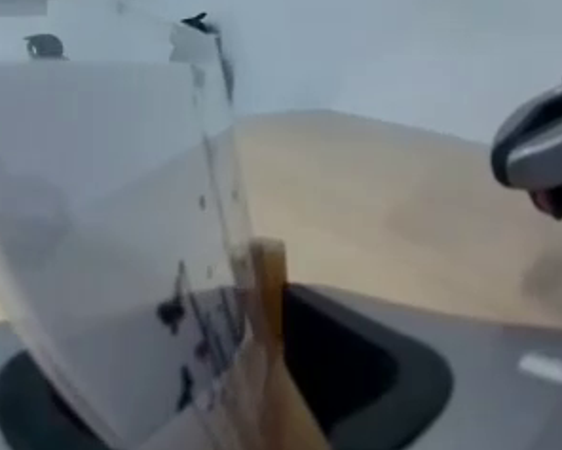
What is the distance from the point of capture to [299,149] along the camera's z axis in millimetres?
485

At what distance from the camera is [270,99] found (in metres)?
1.125

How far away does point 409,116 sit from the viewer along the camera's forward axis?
2.630 feet

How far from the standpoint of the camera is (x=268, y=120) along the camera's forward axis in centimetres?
68.6

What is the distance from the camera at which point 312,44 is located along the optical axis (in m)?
0.910

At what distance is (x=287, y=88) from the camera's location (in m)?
1.048

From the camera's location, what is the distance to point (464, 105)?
2.265 ft

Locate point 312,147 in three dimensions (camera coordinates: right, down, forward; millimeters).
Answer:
(58, -134, 498)

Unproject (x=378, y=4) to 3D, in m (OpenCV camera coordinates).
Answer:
(0.336, -0.639, 0.711)

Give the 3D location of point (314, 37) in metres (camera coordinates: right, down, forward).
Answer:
(0.148, -0.657, 0.893)

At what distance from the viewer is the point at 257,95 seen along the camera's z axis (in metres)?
1.164

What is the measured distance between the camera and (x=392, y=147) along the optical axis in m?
0.551

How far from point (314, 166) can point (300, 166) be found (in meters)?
0.020
